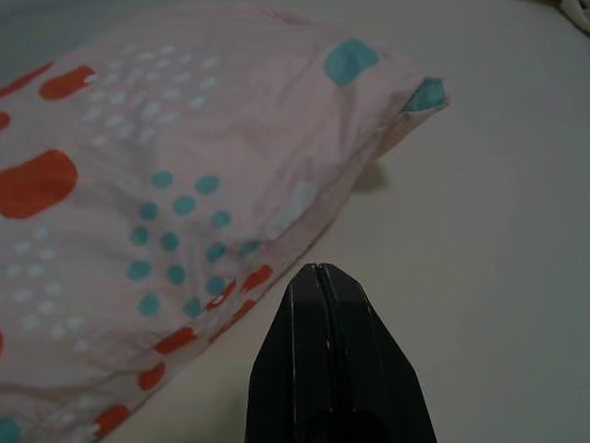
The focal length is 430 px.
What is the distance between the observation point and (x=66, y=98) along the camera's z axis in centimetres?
35.3

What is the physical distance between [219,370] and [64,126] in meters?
0.225

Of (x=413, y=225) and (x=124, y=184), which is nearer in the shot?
(x=124, y=184)

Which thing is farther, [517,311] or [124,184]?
[517,311]

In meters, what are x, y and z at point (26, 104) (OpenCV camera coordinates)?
(-0.227, -0.099, 0.357)

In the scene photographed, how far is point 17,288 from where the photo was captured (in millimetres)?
264

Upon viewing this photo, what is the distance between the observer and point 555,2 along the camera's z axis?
734 millimetres

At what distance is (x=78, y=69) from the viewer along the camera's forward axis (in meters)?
0.379

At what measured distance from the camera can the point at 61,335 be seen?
263 mm

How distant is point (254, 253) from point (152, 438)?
153 mm

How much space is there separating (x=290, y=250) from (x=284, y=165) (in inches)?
2.75

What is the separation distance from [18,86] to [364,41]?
30.8cm

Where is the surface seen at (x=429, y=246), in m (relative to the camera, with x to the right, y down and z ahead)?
(0.127, 0.023, 0.415)

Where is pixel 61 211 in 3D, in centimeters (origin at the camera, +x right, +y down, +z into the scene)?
(-15.8, -0.7, 28.7)

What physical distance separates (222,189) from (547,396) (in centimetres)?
29.0

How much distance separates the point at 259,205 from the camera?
30.2 centimetres

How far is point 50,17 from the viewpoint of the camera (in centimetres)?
87.8

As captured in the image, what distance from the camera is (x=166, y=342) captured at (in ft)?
0.972

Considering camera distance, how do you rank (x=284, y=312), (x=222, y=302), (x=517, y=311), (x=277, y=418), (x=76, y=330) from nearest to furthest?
(x=277, y=418), (x=284, y=312), (x=76, y=330), (x=222, y=302), (x=517, y=311)

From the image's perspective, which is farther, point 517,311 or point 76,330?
point 517,311

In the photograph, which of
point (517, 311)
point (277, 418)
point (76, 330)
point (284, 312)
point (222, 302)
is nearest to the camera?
point (277, 418)

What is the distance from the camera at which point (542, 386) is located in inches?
13.34

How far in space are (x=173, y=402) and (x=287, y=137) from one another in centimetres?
21.6
